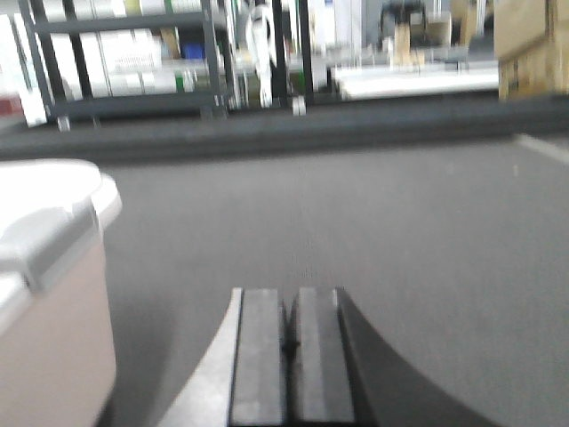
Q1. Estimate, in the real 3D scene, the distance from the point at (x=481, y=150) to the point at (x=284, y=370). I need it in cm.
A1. roughly 83.0 centimetres

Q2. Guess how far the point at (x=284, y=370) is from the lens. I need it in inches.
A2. About 3.3 inches.

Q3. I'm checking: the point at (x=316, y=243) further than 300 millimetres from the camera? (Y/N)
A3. Y

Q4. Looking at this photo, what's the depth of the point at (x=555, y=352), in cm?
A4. 31.8 centimetres.

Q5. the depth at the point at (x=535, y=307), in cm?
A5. It's about 37.1 centimetres away.

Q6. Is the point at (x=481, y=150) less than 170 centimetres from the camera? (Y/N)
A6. Y

